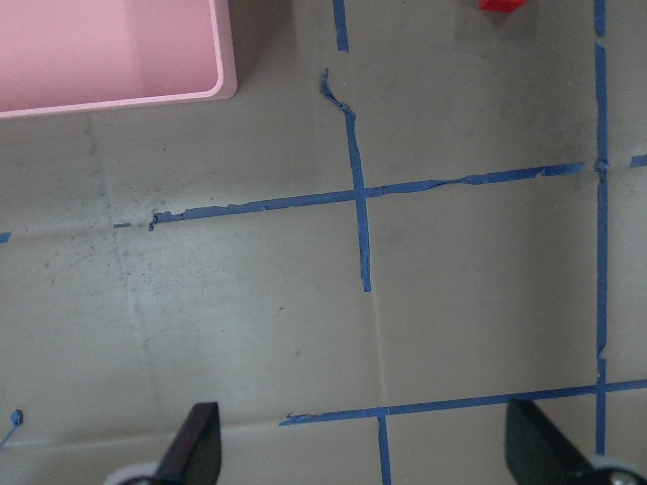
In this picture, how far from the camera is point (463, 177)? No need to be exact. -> Around 47cm.
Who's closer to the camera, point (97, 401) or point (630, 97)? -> Point (630, 97) is nearer the lens.
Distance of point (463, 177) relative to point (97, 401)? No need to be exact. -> 46cm or so.
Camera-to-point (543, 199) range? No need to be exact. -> Looks like 47cm.
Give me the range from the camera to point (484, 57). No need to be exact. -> Point (484, 57) sits about 44cm away.
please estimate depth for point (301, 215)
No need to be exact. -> Around 47cm.
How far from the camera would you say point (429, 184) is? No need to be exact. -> 47cm, roughly.
